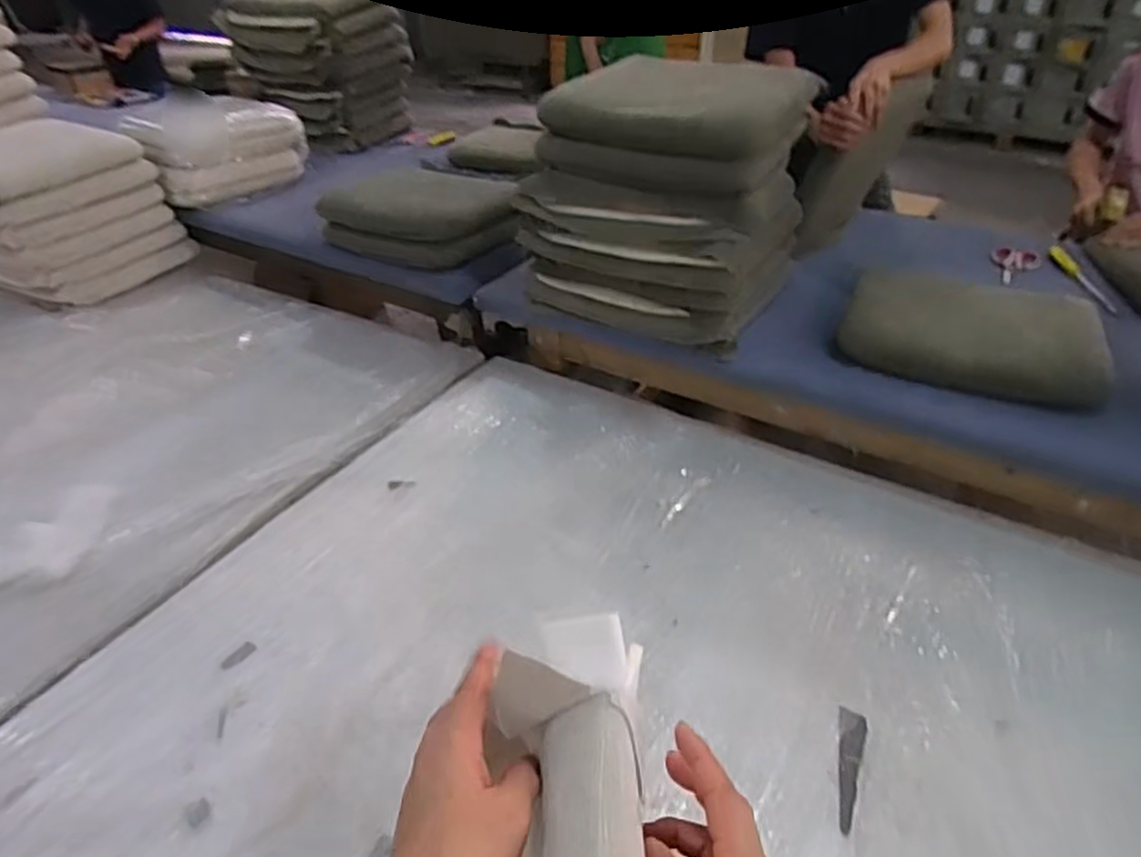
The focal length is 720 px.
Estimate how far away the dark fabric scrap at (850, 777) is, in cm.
86.7
